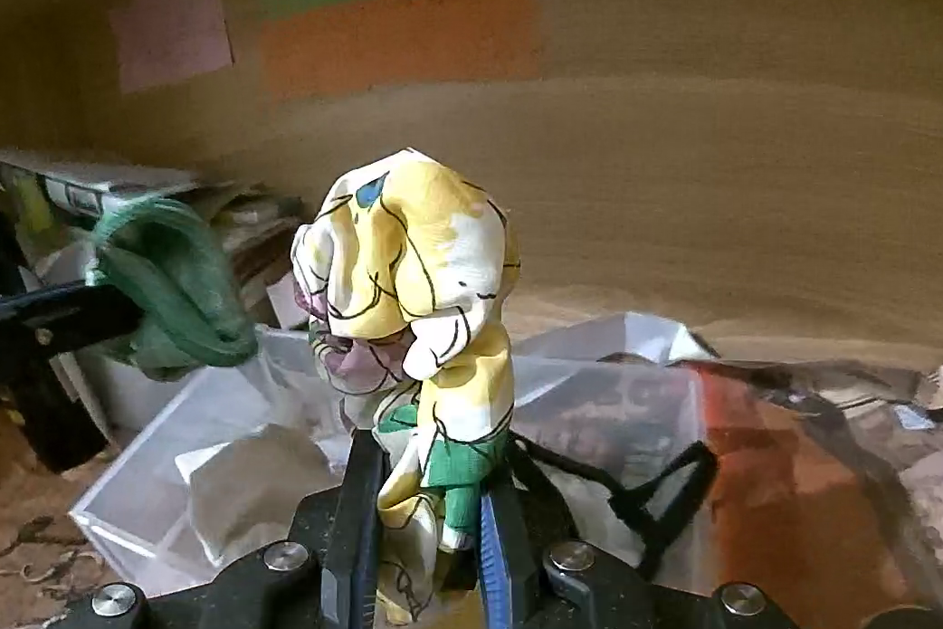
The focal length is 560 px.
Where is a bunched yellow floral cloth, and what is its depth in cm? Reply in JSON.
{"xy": [419, 275], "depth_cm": 9.7}
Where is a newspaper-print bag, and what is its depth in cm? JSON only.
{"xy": [890, 440], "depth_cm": 26.2}
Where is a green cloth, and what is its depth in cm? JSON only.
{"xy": [175, 284], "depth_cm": 15.5}
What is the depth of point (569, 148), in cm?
32.2
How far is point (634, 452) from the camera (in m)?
0.297
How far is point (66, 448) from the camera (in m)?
0.353
